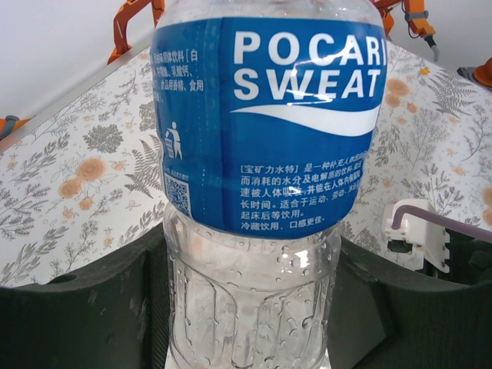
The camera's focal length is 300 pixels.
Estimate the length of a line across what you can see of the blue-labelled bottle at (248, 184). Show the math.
True size ~ 5.1 cm
Edge pixels: (163, 184), (358, 184)
Size in the image = 358 - 163 = 195 px
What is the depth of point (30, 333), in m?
0.051
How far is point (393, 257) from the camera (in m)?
0.441
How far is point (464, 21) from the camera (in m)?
0.622
